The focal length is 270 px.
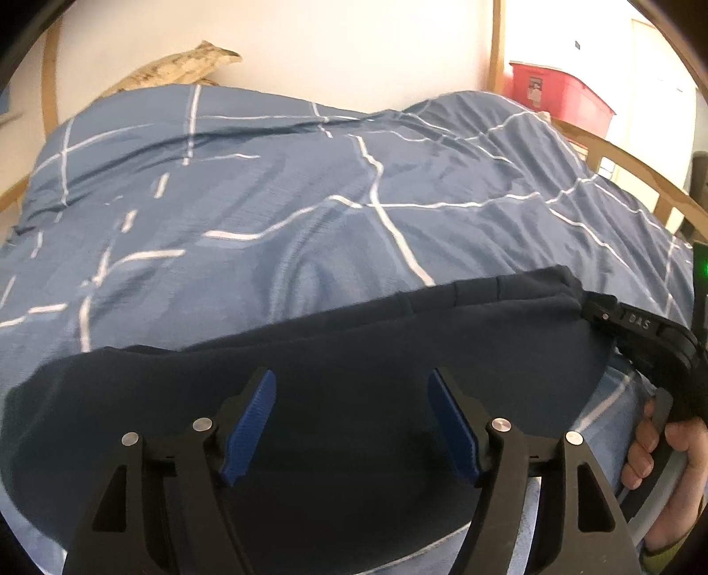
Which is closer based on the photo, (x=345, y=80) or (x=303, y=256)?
(x=303, y=256)

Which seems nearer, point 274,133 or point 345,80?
point 274,133

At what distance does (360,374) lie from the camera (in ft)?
0.453

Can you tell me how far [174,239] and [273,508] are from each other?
0.235 meters

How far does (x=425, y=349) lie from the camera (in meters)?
0.150

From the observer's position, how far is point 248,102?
19.49 inches

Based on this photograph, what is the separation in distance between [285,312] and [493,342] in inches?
5.53

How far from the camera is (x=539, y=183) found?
419 mm

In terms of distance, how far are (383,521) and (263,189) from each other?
301mm

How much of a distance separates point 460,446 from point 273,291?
0.164 m

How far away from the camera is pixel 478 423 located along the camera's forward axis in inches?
2.85

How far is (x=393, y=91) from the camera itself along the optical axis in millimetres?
765

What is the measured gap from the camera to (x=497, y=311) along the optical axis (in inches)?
6.55

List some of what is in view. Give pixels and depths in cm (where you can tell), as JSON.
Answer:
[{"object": "blue checked duvet", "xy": [265, 199], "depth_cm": 26.3}, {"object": "red storage box", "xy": [557, 92]}, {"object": "beige pillow", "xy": [186, 66]}]

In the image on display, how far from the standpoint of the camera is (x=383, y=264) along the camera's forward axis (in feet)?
0.748

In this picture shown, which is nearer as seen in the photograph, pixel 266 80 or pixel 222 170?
pixel 222 170

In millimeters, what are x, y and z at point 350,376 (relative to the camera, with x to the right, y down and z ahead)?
(-1, 39, 138)

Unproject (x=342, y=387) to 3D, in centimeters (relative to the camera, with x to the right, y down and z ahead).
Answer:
(-0.5, 4.3, 13.3)
